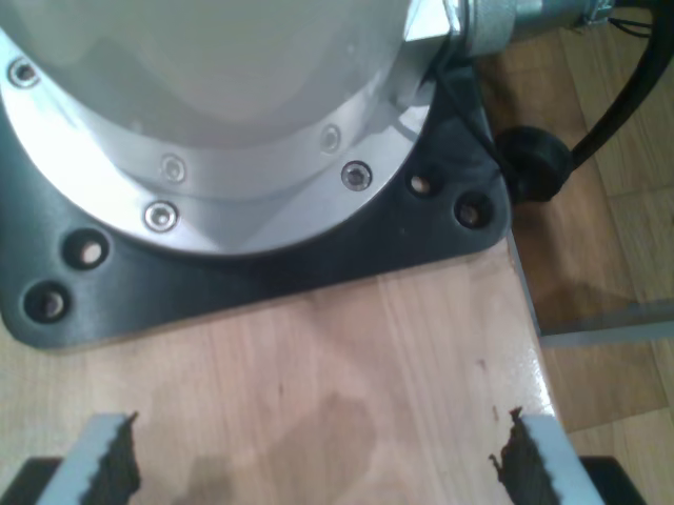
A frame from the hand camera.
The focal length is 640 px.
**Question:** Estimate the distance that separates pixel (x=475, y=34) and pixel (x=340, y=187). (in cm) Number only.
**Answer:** 4.8

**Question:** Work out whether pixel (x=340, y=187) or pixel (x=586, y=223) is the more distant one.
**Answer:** pixel (x=586, y=223)

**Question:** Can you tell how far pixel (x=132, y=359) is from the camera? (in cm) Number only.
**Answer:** 18.4

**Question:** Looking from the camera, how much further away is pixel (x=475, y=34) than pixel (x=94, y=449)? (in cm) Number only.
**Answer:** 4.2

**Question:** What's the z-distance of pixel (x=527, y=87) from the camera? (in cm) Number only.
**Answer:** 102.7

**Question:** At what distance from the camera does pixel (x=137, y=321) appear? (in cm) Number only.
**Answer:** 18.1

